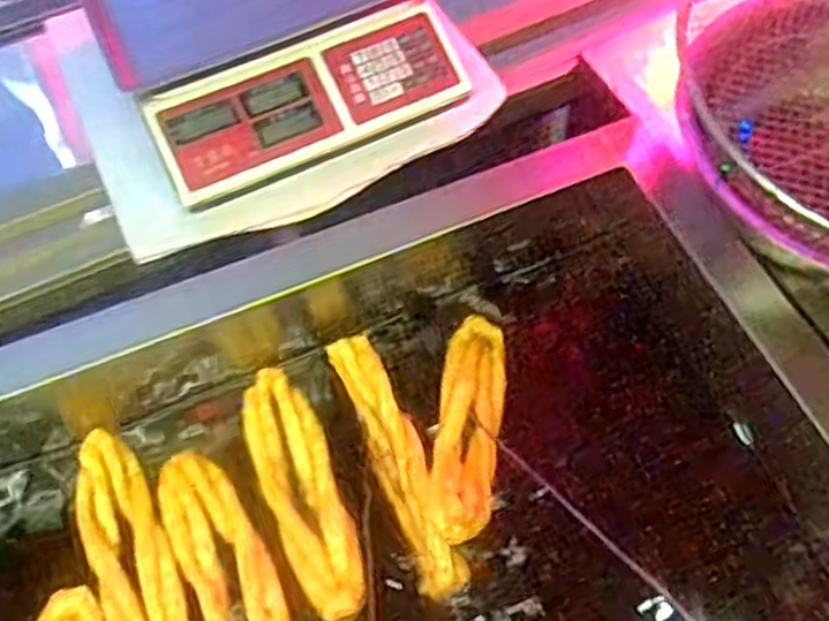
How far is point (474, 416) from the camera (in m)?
0.824
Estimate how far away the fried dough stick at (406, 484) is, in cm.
81.9
